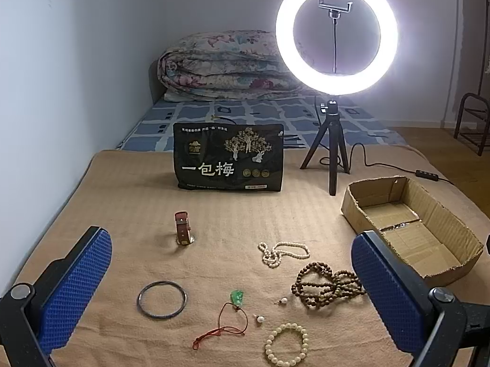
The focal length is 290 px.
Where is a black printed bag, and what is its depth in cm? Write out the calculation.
Location: (228, 165)
Edges: (173, 156), (283, 158)
Apparent span = √((283 − 173)² + (158 − 156)²) = 110 px
Real span ≈ 23.8 cm
Depth = focal length × real span ÷ apparent span = 290 × 23.8 ÷ 110 = 62.7 cm
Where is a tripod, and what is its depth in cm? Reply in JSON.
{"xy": [333, 135], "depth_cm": 62.2}
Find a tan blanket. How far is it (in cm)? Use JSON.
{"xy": [133, 200], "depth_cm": 59.5}
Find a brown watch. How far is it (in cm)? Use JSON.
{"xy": [183, 227], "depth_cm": 45.8}
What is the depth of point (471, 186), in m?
1.18
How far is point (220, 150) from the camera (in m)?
0.62
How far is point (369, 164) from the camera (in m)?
0.74
